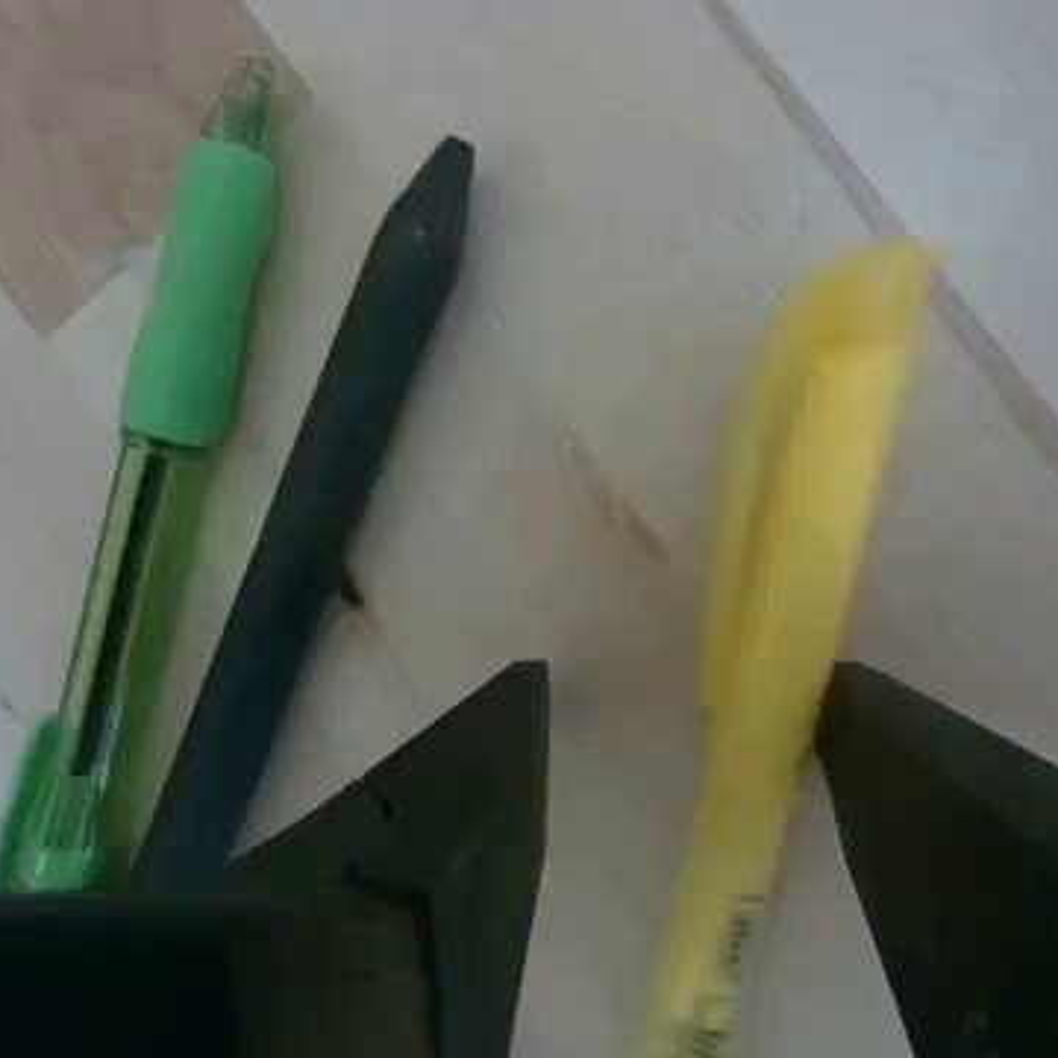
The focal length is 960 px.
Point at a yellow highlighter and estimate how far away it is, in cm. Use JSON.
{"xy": [812, 436], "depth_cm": 10.2}
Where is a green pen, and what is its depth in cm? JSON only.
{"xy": [192, 342], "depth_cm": 10.6}
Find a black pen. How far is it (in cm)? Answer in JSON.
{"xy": [407, 277], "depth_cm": 10.4}
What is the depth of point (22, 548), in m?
0.120
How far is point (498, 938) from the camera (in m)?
0.079
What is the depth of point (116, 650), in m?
0.114
